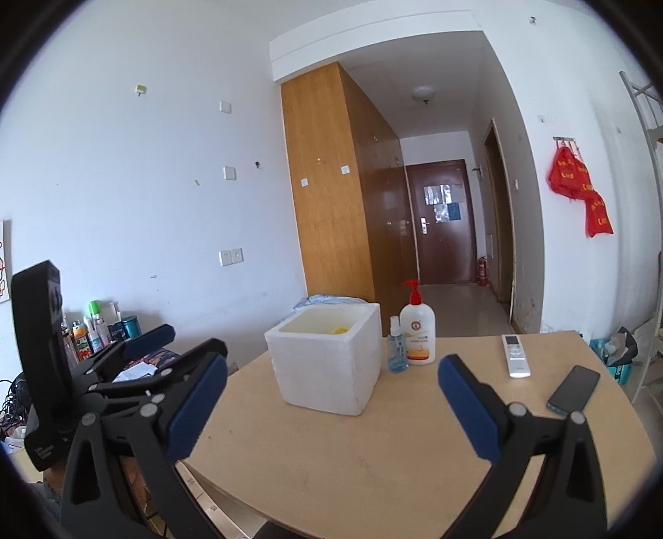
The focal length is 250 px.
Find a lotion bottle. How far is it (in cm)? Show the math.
Location: (417, 317)
Opposite edges: (400, 323), (435, 321)
Apparent span = sqrt((435 - 400)**2 + (323 - 321)**2) = 35 px
Physical span ~ 7.7 cm
Distance = focal length * physical span / apparent span = 250 * 7.7 / 35 = 55.0 cm
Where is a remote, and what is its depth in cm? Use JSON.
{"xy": [516, 362], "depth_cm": 41.8}
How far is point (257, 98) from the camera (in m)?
1.571
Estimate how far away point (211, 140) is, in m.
1.243
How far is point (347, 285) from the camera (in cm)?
200.3
